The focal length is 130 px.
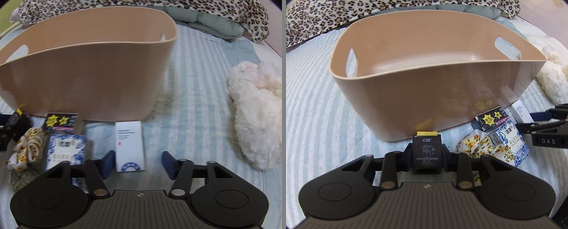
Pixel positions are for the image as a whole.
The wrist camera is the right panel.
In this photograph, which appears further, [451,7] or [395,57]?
[451,7]

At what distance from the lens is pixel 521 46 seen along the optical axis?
0.175 meters

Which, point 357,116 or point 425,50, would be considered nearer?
point 357,116

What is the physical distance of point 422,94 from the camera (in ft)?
0.304

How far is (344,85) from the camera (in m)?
0.069

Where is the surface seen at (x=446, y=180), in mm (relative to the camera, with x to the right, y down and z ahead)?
(21, 75, 135)

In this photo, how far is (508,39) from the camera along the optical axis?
0.647ft

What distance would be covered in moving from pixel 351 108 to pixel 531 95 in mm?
371

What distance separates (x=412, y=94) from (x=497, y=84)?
0.087m

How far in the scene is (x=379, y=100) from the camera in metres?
0.085

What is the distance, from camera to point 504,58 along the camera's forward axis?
22.7 centimetres

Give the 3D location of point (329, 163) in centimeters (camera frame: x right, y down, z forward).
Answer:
(-12.9, 6.3, 12.9)

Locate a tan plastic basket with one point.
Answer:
(409, 98)

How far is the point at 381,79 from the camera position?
0.069m

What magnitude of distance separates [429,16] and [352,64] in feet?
0.629

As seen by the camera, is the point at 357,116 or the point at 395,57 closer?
the point at 357,116

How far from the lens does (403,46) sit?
0.237m

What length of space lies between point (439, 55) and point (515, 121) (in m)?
0.214
